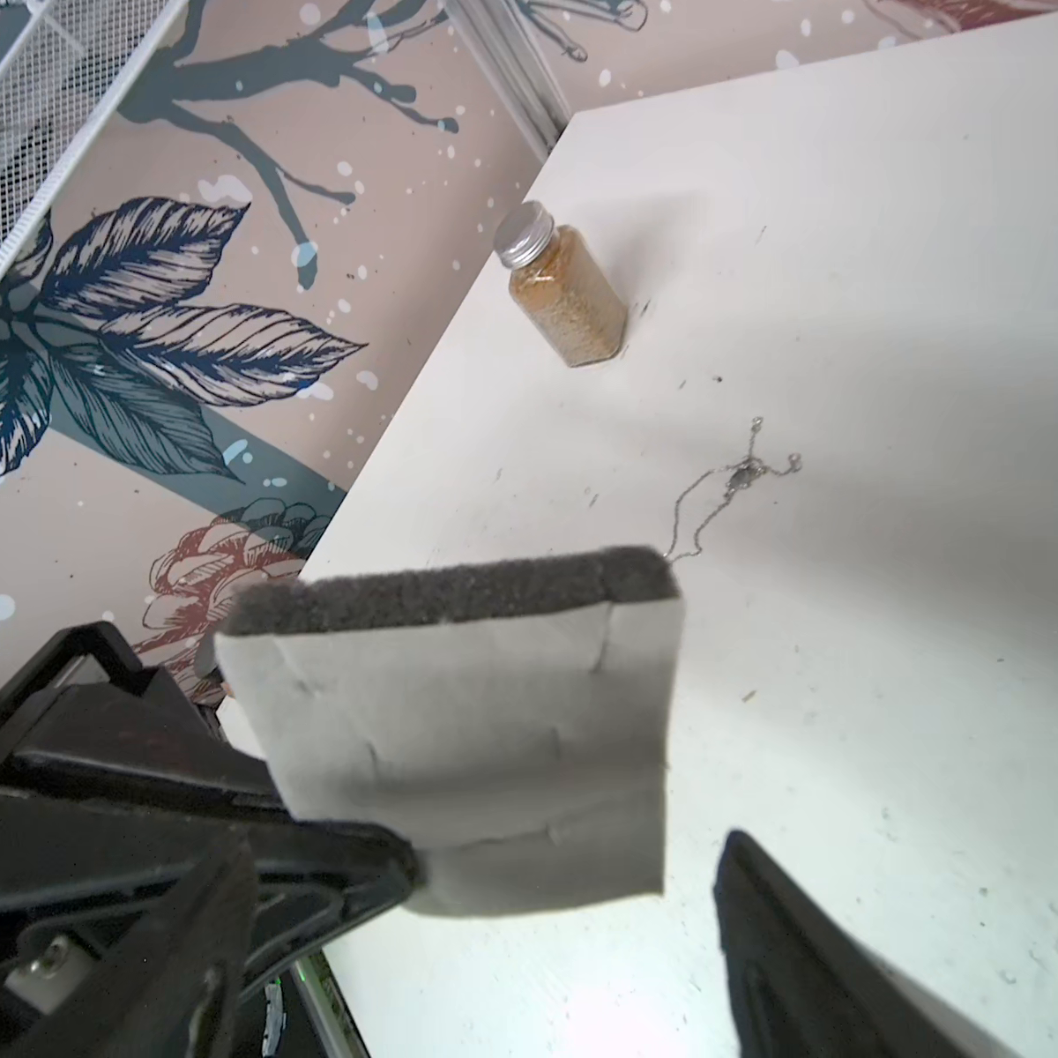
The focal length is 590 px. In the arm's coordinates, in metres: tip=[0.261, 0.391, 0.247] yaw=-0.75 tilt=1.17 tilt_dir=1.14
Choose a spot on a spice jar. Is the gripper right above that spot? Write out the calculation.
Spice jar: pixel (563, 293)
Where the gripper would land: (543, 872)
Gap right in the picture: about -0.047 m (measured parallel to the ground, though from here the point appears right of the landing spot)
Gap up in the picture: about 0.342 m
Picture right, in the arm's axes = (cos(yaw), sin(yaw)) = (cos(-0.75), sin(-0.75)) = (0.732, -0.682)
Picture up, in the arm's axes = (-sin(yaw), cos(yaw)) = (0.682, 0.732)
Move = gap right * picture right + gap up * picture up = -0.047 * (0.732, -0.682) + 0.342 * (0.682, 0.732) = (0.199, 0.282) m
Goal = tip + move = (0.261, 0.391) + (0.199, 0.282) = (0.460, 0.673) m
Length of the move = sqrt(0.199^2 + 0.282^2) = 0.345 m
Lined up (within 0.02 m)? 0.345 >= 0.02, so no
